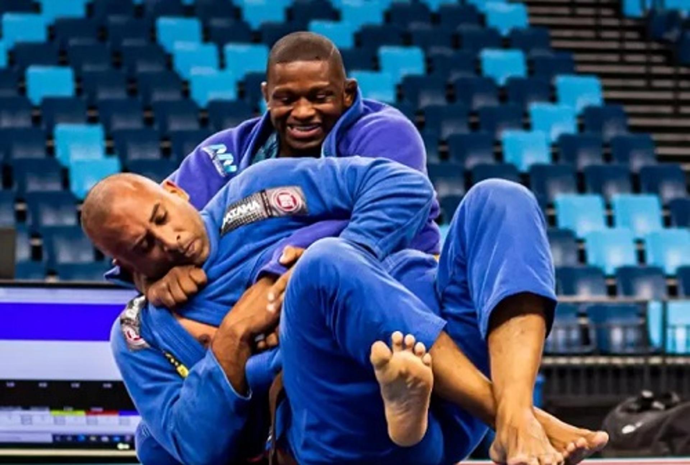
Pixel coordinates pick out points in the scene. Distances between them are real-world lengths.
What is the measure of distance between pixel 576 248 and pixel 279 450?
428 inches

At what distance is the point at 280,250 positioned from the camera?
528 cm

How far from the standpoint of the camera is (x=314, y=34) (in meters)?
5.93

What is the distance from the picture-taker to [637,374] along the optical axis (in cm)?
1309

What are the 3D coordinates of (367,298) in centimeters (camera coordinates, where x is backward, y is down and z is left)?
(-478, 11, -4)

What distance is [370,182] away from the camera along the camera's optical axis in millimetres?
5229

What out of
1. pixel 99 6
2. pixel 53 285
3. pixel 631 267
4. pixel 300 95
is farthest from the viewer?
pixel 99 6

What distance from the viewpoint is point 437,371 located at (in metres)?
4.82

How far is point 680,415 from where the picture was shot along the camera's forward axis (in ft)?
32.0

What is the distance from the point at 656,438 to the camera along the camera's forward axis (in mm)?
9737

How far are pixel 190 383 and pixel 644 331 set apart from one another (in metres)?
8.07

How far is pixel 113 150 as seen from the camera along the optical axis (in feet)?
54.1

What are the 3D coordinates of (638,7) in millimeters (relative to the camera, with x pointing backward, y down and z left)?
(-22593, -1808, -2363)

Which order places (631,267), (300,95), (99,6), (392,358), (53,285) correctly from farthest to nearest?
1. (99,6)
2. (631,267)
3. (53,285)
4. (300,95)
5. (392,358)

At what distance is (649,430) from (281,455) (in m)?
4.78

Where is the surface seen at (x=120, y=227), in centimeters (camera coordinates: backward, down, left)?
(-515, -1, 41)

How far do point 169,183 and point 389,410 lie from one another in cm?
118

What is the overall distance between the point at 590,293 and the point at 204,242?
1000 centimetres

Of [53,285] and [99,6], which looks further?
[99,6]

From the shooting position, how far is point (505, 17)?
21164 mm

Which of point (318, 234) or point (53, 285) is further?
point (53, 285)

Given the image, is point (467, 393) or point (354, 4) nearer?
point (467, 393)

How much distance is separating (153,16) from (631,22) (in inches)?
181
